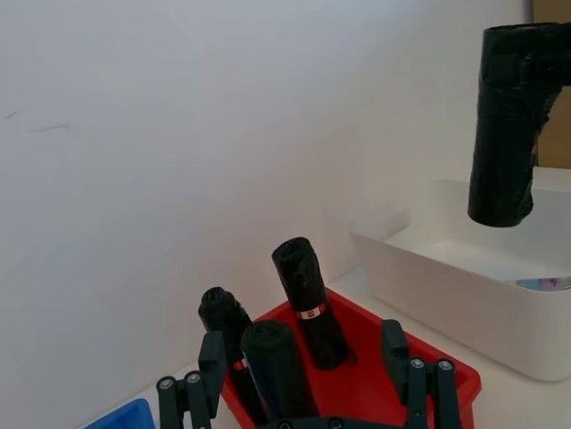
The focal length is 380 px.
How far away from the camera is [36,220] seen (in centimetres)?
41.9

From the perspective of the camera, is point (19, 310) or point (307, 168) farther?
point (307, 168)

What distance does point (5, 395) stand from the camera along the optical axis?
0.43 m

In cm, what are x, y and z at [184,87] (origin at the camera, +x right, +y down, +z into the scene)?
(-12.4, -15.6, 46.9)

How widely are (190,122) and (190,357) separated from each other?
0.32m

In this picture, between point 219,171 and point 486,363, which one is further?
point 219,171

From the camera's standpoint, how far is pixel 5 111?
390 mm

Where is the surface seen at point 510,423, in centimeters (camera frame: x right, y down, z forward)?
(20.1, 18.7, 33.9)

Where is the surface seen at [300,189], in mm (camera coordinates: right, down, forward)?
(22, -38, 573)

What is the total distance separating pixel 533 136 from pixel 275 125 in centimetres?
34.2

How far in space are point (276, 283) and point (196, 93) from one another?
294 mm

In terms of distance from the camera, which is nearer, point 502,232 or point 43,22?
point 43,22

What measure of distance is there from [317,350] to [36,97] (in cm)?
41.0

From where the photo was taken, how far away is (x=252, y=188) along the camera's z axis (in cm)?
53.6

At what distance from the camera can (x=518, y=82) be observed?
24.0 centimetres

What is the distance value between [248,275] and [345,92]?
1.018ft

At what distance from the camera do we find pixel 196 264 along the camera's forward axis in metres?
0.52

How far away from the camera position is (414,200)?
602 millimetres

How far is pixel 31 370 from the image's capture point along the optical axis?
44.2cm

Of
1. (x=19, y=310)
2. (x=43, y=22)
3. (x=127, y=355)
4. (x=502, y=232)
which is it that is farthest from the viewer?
(x=502, y=232)

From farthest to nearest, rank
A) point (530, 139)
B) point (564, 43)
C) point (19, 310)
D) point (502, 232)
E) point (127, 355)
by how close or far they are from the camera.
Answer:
point (502, 232)
point (127, 355)
point (19, 310)
point (530, 139)
point (564, 43)

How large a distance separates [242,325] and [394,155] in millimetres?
417

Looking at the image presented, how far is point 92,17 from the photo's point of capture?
412mm
